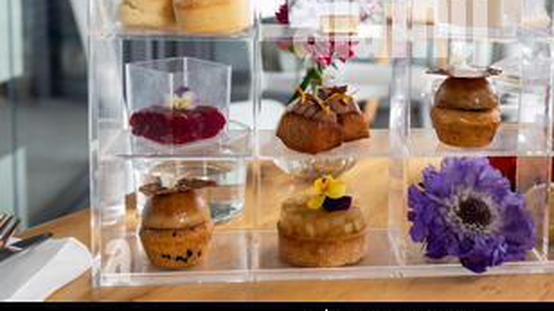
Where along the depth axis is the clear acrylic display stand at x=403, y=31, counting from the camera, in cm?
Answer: ~84.6 cm
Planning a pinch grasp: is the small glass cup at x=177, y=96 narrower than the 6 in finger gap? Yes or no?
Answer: Yes
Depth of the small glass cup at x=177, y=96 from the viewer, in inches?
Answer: ~32.8 in
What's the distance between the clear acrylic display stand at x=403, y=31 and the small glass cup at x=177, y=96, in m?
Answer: ~0.163 m
